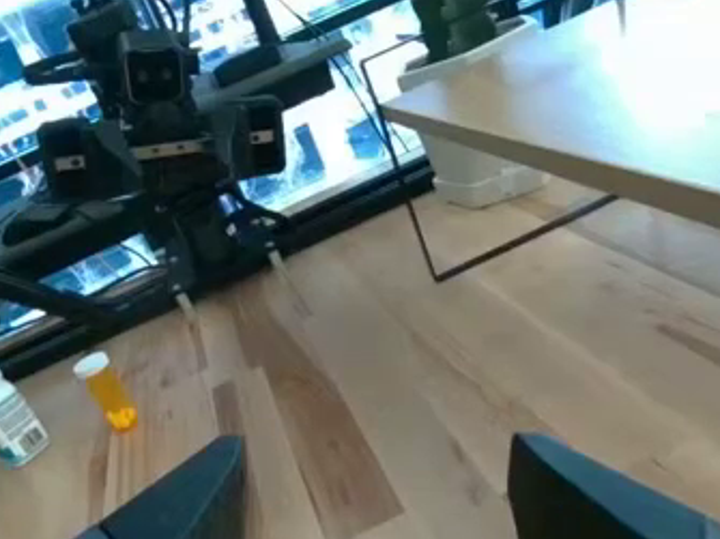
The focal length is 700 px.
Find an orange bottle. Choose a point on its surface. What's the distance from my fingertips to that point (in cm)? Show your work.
Where the fingertips would meet: pixel (393, 462), depth ≈ 10.9 cm
Orange bottle: pixel (91, 370), depth ≈ 52.4 cm
Forward = object depth - fingertip depth = 52.4 - 10.9 = 41.5 cm
Right of the fingertips ≈ -18.7 cm
Down from the fingertips ≈ 0.1 cm
Distance = sqrt(forward^2 + right^2 + down^2) = sqrt(41.5^2 + (-18.7)^2 + 0.1^2) = 45.5 cm
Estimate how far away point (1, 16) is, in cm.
283.6
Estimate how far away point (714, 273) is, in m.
0.42
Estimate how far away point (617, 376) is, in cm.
37.6
